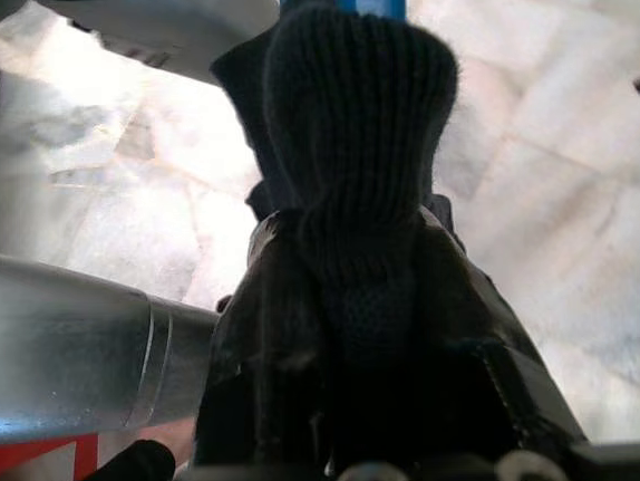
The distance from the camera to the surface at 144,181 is 0.925 metres.
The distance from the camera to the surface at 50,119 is 0.995 metres.
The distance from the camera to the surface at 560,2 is 0.837 metres.
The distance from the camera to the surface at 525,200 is 0.765 metres.
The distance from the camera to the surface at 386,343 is 0.061 metres.
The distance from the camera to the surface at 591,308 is 0.710 metres.
